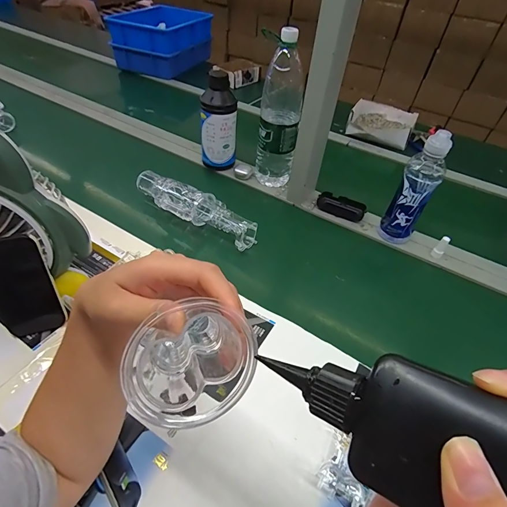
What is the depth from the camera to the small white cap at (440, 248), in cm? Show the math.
Opposite edges: (449, 237), (432, 257)
True size parallel to the image plane: about 5.3 cm
Size in the image = sqrt((449 - 432)^2 + (257 - 237)^2) = 26 px
Focal length: about 320 px
Distance = focal length * true size / size in the image = 320 * 5.3 / 26 = 65.2 cm
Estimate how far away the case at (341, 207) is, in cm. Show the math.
Opposite edges: (317, 199), (364, 214)
True size parallel to the image plane: about 11.9 cm
Size in the image = sqrt((364 - 317)^2 + (214 - 199)^2) = 49 px
Distance = focal length * true size / size in the image = 320 * 11.9 / 49 = 77.7 cm
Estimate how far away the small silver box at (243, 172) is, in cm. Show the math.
Opposite edges: (233, 171), (253, 171)
True size parallel to the image plane: about 5.3 cm
Size in the image = 253 - 233 = 20 px
Distance = focal length * true size / size in the image = 320 * 5.3 / 20 = 84.8 cm
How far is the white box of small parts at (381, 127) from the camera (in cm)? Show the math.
Opposite edges: (349, 114), (410, 132)
True size parallel to the image plane: about 21.0 cm
Size in the image = sqrt((410 - 349)^2 + (132 - 114)^2) = 64 px
Distance = focal length * true size / size in the image = 320 * 21.0 / 64 = 105.0 cm
